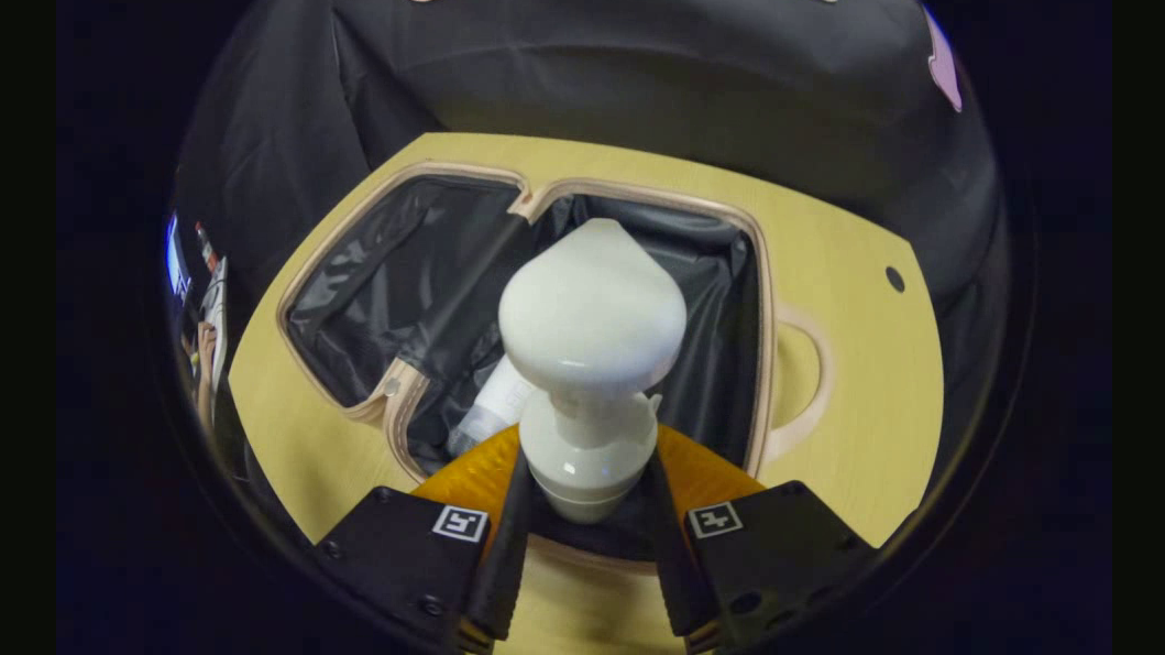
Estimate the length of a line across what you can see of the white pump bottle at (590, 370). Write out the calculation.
Physical size ≈ 3.1 cm
Opposite edges: (527, 383), (678, 354)
Size in pixels = sqrt((678 - 527)^2 + (383 - 354)^2) = 154 px
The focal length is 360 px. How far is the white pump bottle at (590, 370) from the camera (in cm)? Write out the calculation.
Distance from the camera = focal length * physical size / size in pixels = 360 * 3.1 / 154 = 7.2 cm
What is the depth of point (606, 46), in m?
0.420
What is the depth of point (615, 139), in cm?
54.9
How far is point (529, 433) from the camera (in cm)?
10.6
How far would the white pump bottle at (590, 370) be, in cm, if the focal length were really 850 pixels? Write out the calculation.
Distance from the camera = focal length * physical size / size in pixels = 850 * 3.1 / 154 = 17.1 cm
